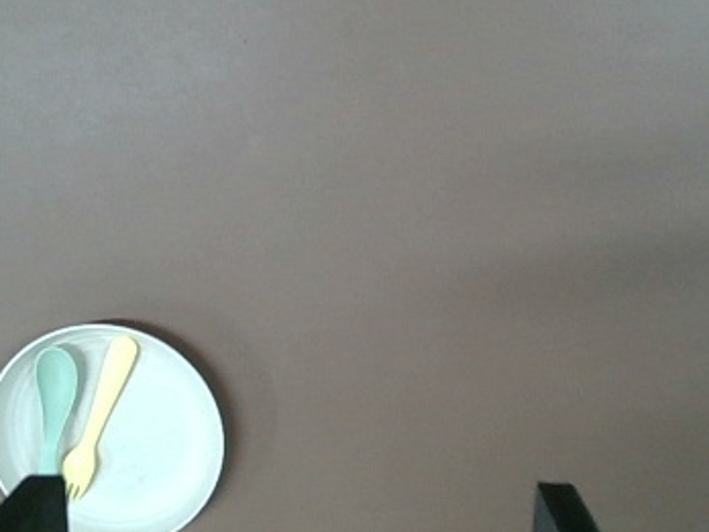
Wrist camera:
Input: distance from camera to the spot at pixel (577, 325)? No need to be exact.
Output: 65 cm
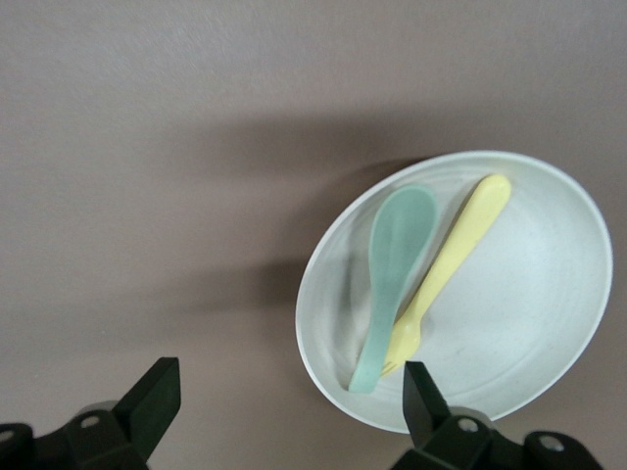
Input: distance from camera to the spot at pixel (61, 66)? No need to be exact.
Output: 19 cm
